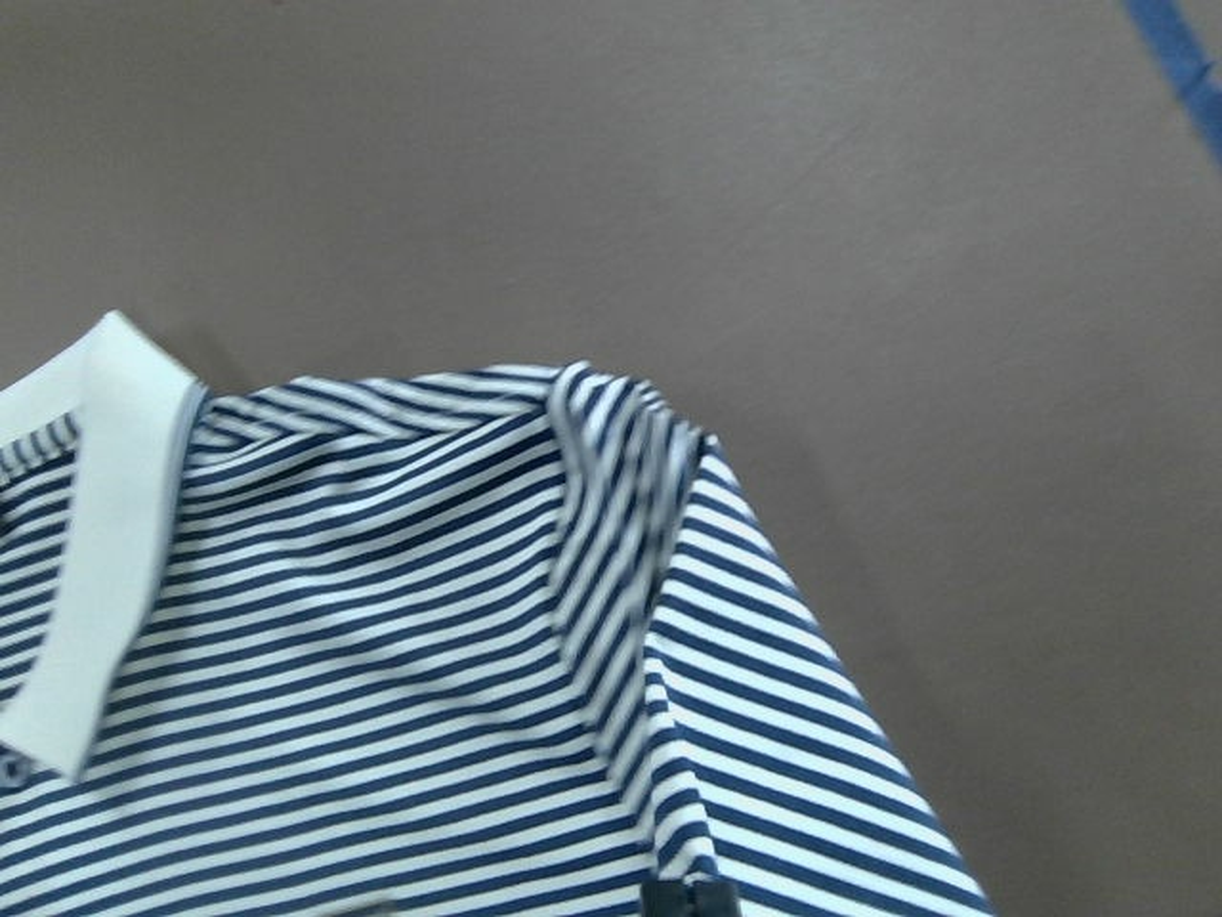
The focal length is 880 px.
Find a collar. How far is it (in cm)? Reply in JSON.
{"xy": [134, 400], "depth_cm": 25.4}
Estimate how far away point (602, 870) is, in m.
0.21
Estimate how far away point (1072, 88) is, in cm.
21.5
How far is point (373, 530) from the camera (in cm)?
23.6
